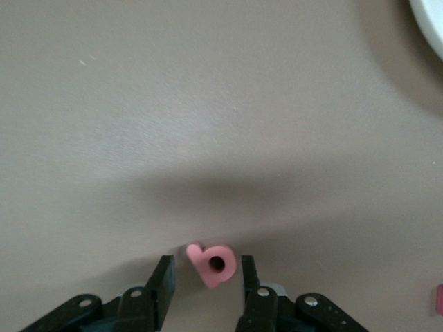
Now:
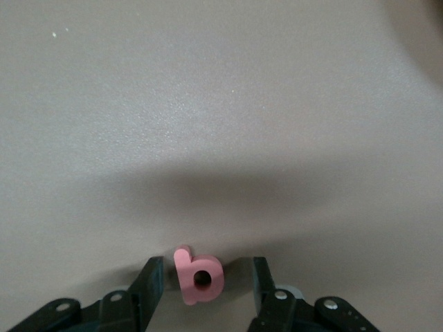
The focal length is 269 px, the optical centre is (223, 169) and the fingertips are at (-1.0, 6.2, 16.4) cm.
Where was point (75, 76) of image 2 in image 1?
[100, 97]
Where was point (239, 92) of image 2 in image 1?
[240, 108]
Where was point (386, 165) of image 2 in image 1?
[368, 169]
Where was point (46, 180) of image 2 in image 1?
[75, 186]
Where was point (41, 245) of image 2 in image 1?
[70, 243]
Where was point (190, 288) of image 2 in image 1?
[207, 272]
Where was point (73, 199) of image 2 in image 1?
[99, 202]
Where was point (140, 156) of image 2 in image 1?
[156, 165]
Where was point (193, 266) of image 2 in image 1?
[206, 254]
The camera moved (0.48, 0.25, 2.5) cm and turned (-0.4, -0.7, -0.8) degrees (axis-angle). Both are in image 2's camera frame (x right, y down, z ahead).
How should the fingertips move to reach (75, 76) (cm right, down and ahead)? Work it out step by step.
Same point in image 1: (100, 97)
Lens distortion: small
Without the rotation = (100, 97) rotated by (0.4, 0.7, 0.8) degrees = (105, 94)
Disparity in x = 105 - 75 = 30 px
Pixels from centre = 105 - 223 = -118 px
Depth = (focal length * move right - pixels from centre * move ahead) / disparity = (269 * 0.48 - (-118) * 2.5) / 30 = (129.12 - (-295)) / 30 = 424.12 / 30 = 14.1 cm
Right of the camera = (x - centre x) * depth / focal length = (75 - 223) * 14.1 / 269 = -7.8 cm
Down from the camera = (y - centre y) * depth / focal length = (76 - 169) * 14.1 / 269 = -4.9 cm
From the fingertips = (right, down, depth) - fingertips = (-7.8, -4.9, 14.1) - (-1.0, 6.2, 16.4) = (-6.8, -11.1, -2.3) cm
Between the fingers? no
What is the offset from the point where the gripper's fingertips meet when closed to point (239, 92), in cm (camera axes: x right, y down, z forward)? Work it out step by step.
Same point in image 1: (240, 108)
Lens distortion: small
Without the rotation = (240, 108) rotated by (0.4, 0.7, 0.8) degrees = (244, 106)
Disparity in y = 106 - 92 = 14 px
Pixels from centre = 106 - 169 = -63 px
Depth = (focal length * move down - pixels from centre * move ahead) / disparity = (269 * 0.25 - (-63) * 2.5) / 14 = (67.25 - (-157.5)) / 14 = 224.75 / 14 = 16.1 cm
Right of the camera = (x - centre x) * depth / focal length = (239 - 223) * 16.1 / 269 = 1.0 cm
Down from the camera = (y - centre y) * depth / focal length = (92 - 169) * 16.1 / 269 = -4.6 cm
From the fingertips = (right, down, depth) - fingertips = (1.0, -4.6, 16.1) - (-1.0, 6.2, 16.4) = (2.0, -10.8, -0.3) cm
Between the fingers? no
